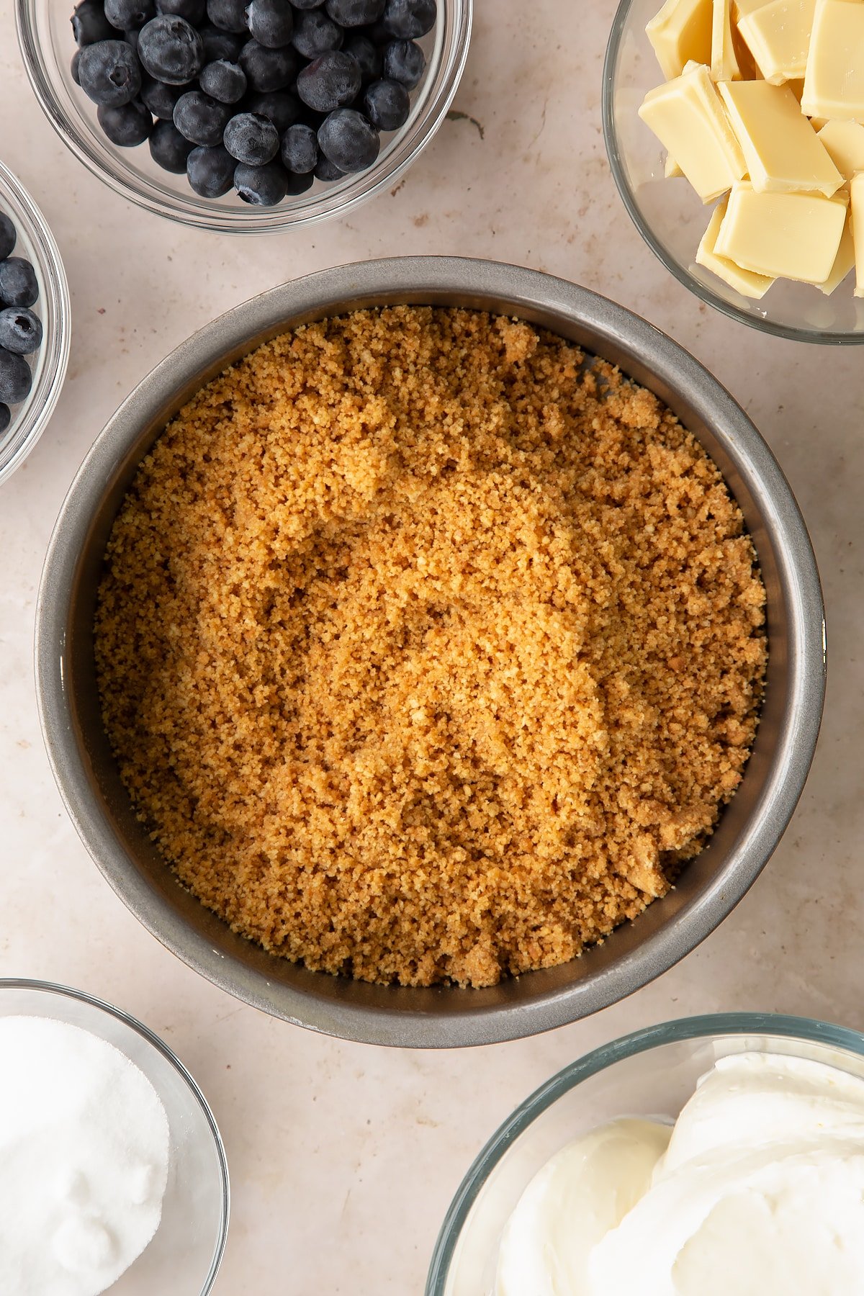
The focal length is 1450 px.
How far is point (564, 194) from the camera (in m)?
0.453
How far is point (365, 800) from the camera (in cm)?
40.5
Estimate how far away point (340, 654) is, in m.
0.410
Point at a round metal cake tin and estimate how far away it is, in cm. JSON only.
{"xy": [438, 1002], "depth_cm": 41.5}
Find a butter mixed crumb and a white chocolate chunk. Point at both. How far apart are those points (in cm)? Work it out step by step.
Butter mixed crumb: pixel (428, 648), depth ~ 41.0 cm
White chocolate chunk: pixel (696, 131), depth ~ 40.2 cm
Offset across the image ~ 16.1 cm
Depth offset = 41.0 - 40.2 = 0.8 cm
Total distance = sqrt(offset across the image**2 + depth offset**2) = sqrt(16.1**2 + 0.8**2) = 16.1 cm
